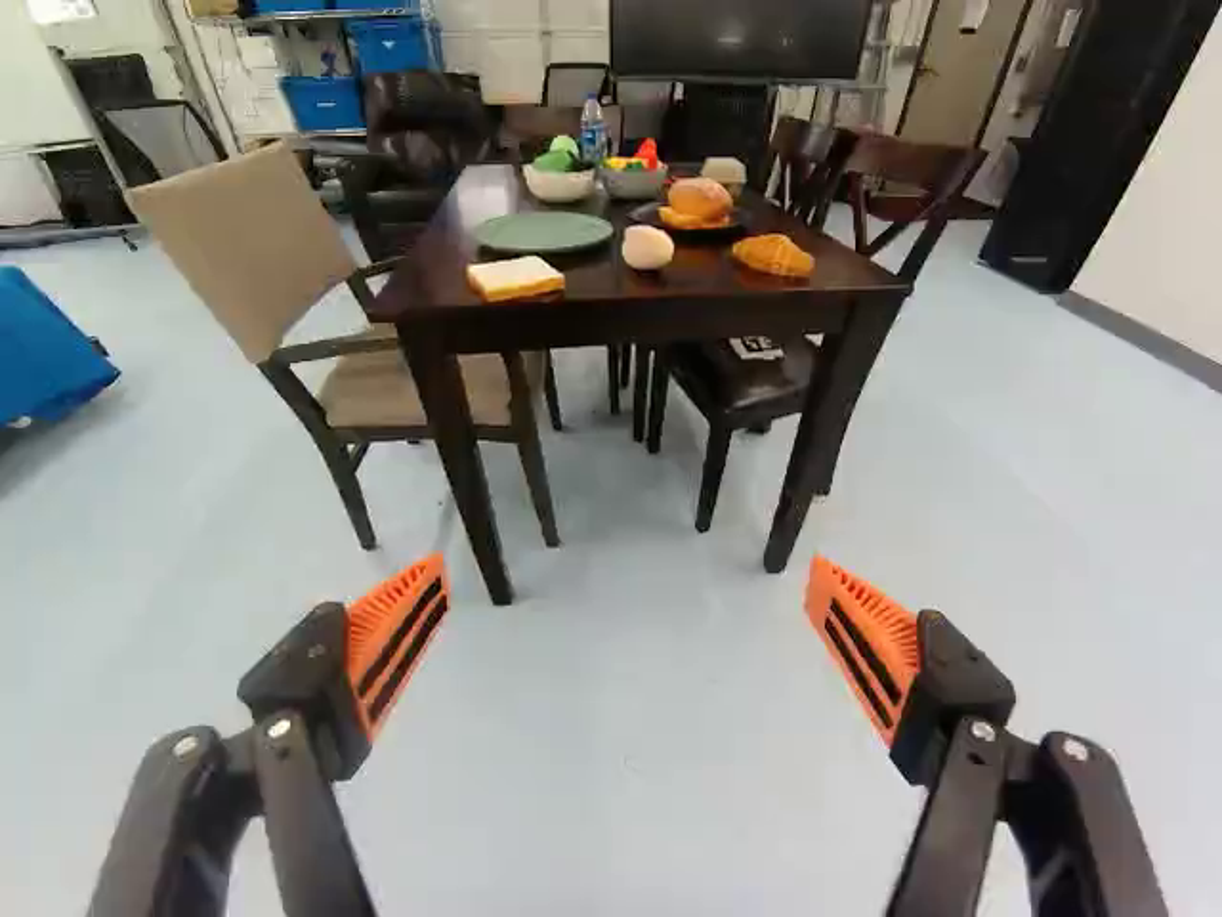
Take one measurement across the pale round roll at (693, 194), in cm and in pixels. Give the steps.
Actual size ≈ 11.9 cm
Endpoints: (673, 187), (730, 208)
Size in pixels = √((730 - 673)² + (208 - 187)²) = 61 px
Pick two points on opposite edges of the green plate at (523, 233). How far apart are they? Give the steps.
Actual size ≈ 24.5 cm
Endpoints: (474, 233), (611, 233)
Size in pixels = 611 - 474 = 137 px
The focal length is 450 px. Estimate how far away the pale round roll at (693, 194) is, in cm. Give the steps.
Distance from the camera = focal length × actual size / size in pixels = 450 × 11.9 / 61 = 87.8 cm
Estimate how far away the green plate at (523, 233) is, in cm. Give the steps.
Distance from the camera = focal length × actual size / size in pixels = 450 × 24.5 / 137 = 80.5 cm
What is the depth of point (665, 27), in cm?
292.9
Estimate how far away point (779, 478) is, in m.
1.411
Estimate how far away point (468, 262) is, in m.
0.717
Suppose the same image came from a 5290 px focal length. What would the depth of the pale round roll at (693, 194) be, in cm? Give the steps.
Distance from the camera = focal length × actual size / size in pixels = 5290 × 11.9 / 61 = 1032.0 cm
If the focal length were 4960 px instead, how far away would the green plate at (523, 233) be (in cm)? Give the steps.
Distance from the camera = focal length × actual size / size in pixels = 4960 × 24.5 / 137 = 887.0 cm
